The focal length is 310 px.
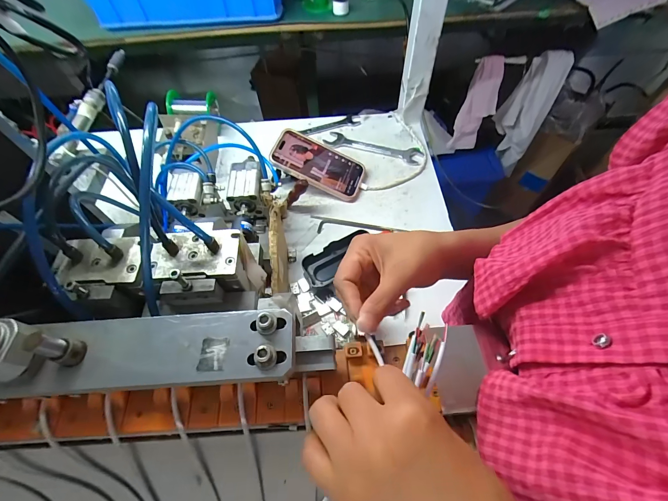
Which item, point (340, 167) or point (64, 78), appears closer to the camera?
point (340, 167)

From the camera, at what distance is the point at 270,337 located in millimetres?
187

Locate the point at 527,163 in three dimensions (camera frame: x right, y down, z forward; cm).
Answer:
(65.0, -29.3, 103.9)

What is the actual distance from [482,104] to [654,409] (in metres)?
0.864

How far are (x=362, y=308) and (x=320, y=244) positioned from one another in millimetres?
233

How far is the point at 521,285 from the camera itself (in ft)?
0.726

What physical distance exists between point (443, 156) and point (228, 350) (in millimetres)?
988

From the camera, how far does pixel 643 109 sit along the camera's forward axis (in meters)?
1.342

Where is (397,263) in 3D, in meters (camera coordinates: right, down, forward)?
(0.051, 0.011, 0.250)

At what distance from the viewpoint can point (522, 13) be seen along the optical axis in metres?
0.539

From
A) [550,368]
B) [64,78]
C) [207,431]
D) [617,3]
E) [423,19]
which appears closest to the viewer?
[550,368]

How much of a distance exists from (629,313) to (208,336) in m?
0.245

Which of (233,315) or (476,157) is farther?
(476,157)

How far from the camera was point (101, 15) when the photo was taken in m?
0.543

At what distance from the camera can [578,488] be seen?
148 mm

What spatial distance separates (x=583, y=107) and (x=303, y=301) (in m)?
1.135

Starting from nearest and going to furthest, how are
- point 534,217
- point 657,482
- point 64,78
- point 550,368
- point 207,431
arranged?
point 657,482
point 550,368
point 207,431
point 534,217
point 64,78

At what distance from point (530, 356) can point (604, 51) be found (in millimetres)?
1581

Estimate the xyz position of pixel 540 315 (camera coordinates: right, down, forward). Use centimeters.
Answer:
(14.6, 4.6, 21.9)

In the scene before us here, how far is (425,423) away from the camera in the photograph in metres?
0.148

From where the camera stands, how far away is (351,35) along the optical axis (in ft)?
1.900

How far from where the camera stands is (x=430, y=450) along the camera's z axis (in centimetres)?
14.1

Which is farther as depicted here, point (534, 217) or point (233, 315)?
point (534, 217)
